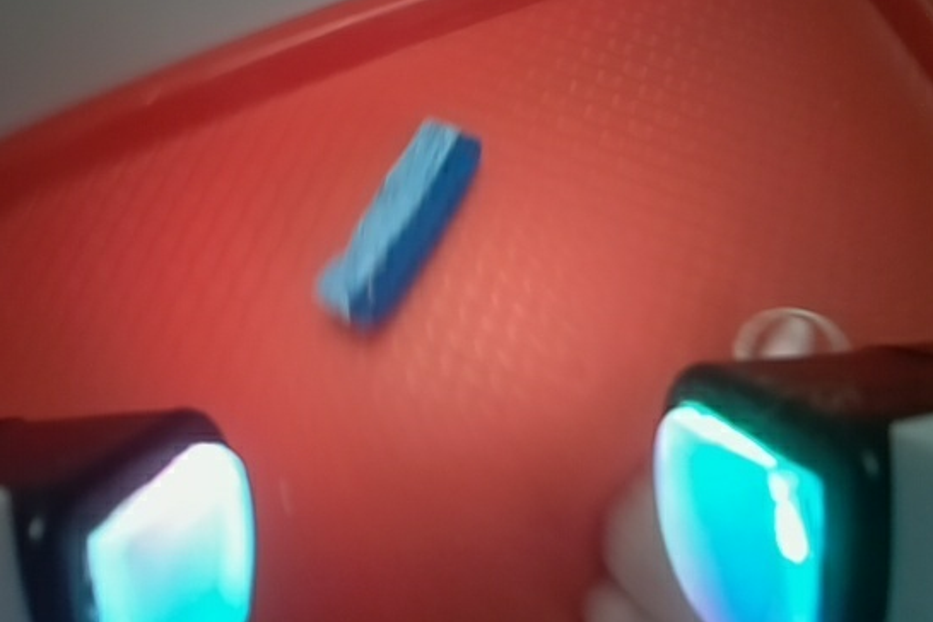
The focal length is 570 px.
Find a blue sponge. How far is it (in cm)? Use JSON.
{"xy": [364, 282], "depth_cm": 17.9}
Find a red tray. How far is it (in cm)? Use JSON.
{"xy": [733, 120], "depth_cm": 21.1}
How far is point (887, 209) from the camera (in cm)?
20.4
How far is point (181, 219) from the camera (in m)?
0.197
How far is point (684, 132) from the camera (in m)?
0.209
